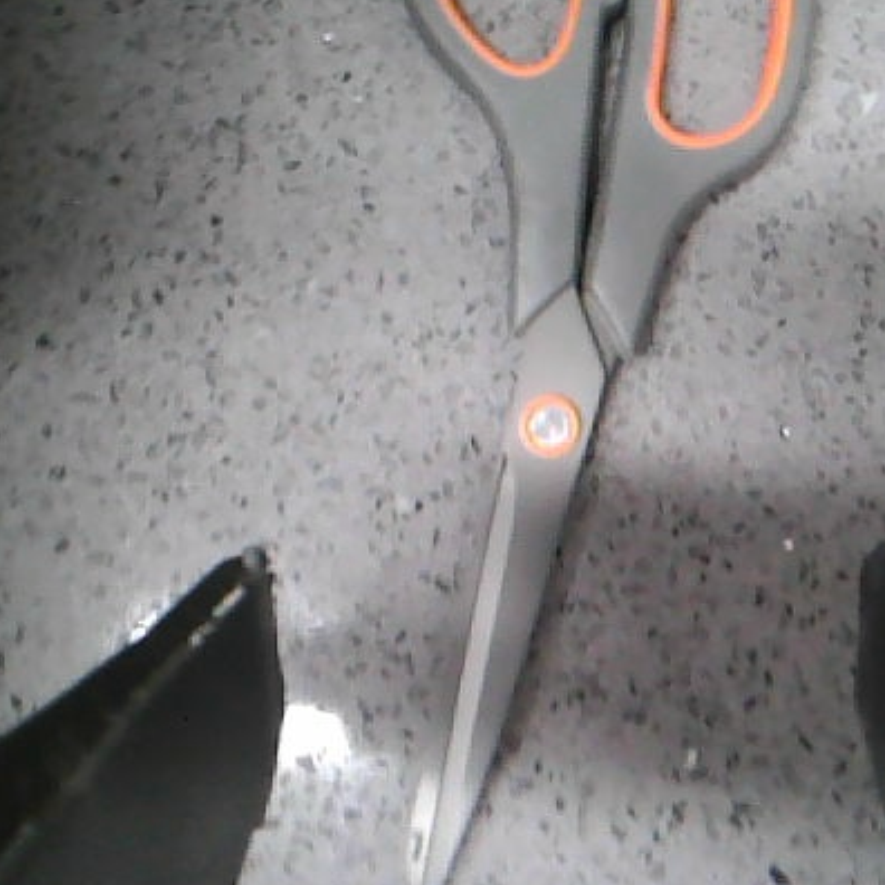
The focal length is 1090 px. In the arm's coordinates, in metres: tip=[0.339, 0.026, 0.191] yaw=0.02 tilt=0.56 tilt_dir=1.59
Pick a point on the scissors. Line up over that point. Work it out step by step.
Scissors: at (591, 264)
Where the gripper would land: (576, 595)
Gap right in the picture: about 0.005 m
Gap up in the picture: about 0.057 m
Picture right, in the arm's axes = (cos(yaw), sin(yaw)) = (cos(0.02), sin(0.02)) = (1.000, 0.020)
Picture up, in the arm's axes = (-sin(yaw), cos(yaw)) = (-0.020, 1.000)
Move = gap right * picture right + gap up * picture up = 0.005 * (1.000, 0.020) + 0.057 * (-0.020, 1.000) = (0.004, 0.057) m
New position = tip + move = (0.339, 0.026) + (0.004, 0.057) = (0.343, 0.083) m
Distance to move = sqrt(0.004^2 + 0.057^2) = 0.057 m
Lined up already (within 0.02 m)? 0.057 >= 0.02, so no
